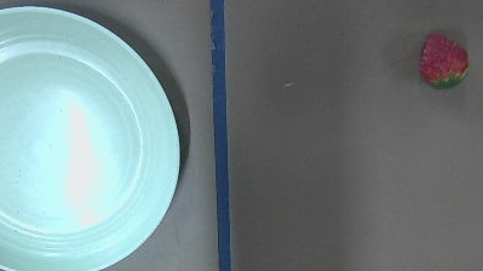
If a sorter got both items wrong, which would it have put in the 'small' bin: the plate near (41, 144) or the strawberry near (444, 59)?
The plate.

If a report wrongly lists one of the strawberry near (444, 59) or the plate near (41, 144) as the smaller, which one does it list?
The plate.

